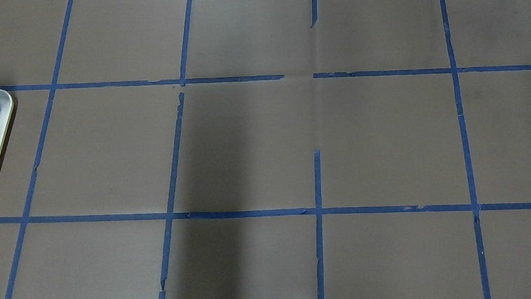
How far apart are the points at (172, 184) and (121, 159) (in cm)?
10.4
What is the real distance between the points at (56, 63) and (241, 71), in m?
0.352
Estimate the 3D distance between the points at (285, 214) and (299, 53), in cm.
29.1
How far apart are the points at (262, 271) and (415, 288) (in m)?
0.230
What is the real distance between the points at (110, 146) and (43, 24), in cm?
30.4
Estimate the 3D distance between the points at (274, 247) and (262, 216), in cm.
5.1
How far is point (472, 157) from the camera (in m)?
0.807
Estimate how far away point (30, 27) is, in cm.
96.1
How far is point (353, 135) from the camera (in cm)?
83.4
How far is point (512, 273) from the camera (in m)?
0.735
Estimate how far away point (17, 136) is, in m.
0.868
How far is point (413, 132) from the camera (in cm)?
83.2
